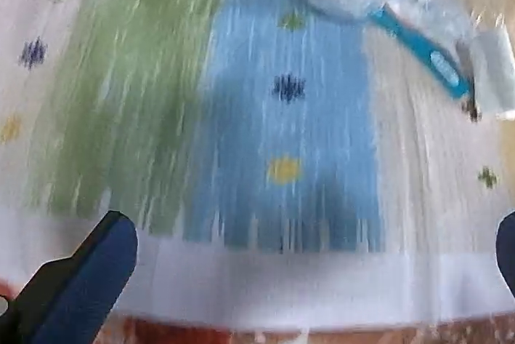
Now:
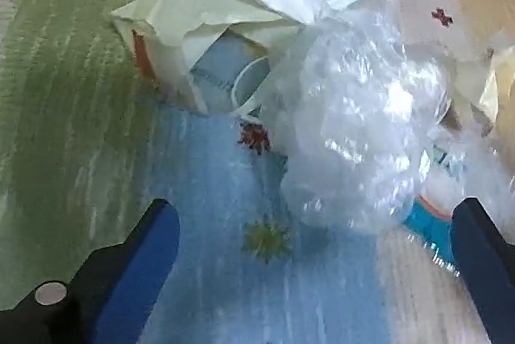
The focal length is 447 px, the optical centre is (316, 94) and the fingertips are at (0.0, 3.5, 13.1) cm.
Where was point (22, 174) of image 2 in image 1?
out of view
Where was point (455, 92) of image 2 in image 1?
out of view
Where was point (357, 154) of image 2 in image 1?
out of view
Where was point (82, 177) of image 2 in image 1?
out of view
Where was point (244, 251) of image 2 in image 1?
[279, 25]
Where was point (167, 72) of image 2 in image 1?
out of view
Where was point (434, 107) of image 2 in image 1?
out of view
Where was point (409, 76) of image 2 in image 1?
out of view
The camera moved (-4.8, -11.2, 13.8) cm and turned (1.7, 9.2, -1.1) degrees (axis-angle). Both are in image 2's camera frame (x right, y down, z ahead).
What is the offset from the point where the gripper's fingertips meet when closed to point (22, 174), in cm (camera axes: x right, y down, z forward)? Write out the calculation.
In image 1: out of view, so can't triangulate
Estimated depth ≈ 16.6 cm
Right of the camera ≈ -13.1 cm
Down from the camera ≈ 3.6 cm
From the fingertips = (right, down, depth) − fingertips = (-13.1, 3.6, 16.6) − (0.0, 3.5, 13.1) = (-13.1, 0.1, 3.5) cm
Is that point where the fingertips would close? no
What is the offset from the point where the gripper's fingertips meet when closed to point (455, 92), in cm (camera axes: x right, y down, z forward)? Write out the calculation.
In image 1: out of view, so can't triangulate
Estimated depth ≈ 22.9 cm
Right of the camera ≈ 7.4 cm
Down from the camera ≈ -0.1 cm
From the fingertips = (right, down, depth) − fingertips = (7.4, -0.1, 22.9) − (0.0, 3.5, 13.1) = (7.4, -3.6, 9.8) cm
Is that point where the fingertips would close? no
